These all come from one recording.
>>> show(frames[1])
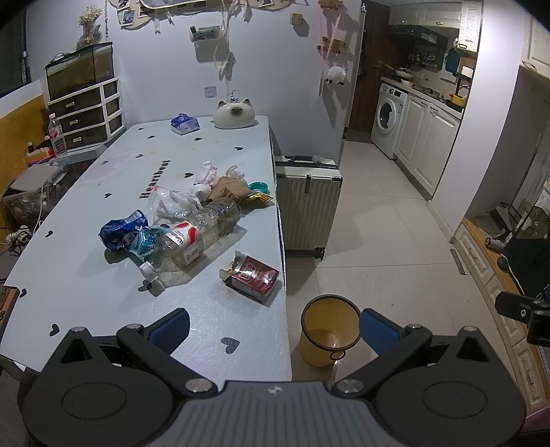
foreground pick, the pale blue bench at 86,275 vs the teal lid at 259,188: pale blue bench
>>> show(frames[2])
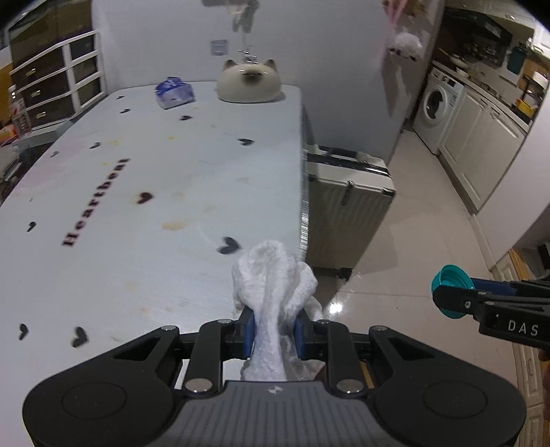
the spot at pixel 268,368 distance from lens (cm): 10.9
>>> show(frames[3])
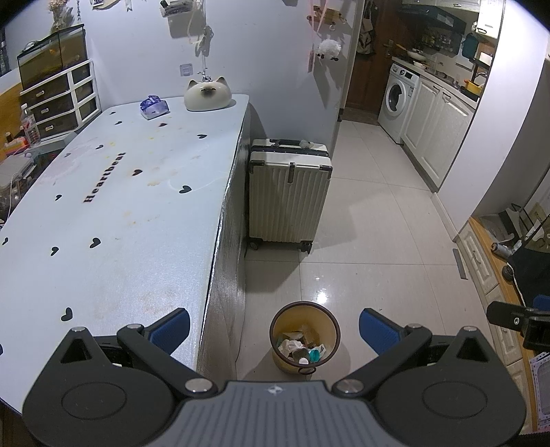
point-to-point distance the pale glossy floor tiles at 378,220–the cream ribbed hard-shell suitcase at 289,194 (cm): 80.3
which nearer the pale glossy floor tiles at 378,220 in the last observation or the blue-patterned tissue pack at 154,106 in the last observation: blue-patterned tissue pack
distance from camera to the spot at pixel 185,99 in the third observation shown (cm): 78.6
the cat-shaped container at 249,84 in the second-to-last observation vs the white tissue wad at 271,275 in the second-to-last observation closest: white tissue wad
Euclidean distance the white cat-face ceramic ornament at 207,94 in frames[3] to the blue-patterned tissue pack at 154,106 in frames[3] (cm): 20.6
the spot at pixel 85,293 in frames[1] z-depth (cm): 39.0
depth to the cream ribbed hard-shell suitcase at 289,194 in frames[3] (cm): 109.5
